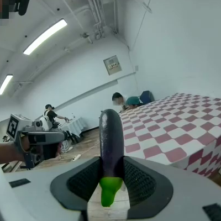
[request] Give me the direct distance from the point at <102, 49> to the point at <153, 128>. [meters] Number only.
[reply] 3.019
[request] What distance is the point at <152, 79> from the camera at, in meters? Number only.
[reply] 1.816
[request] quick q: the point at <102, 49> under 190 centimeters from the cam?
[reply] no
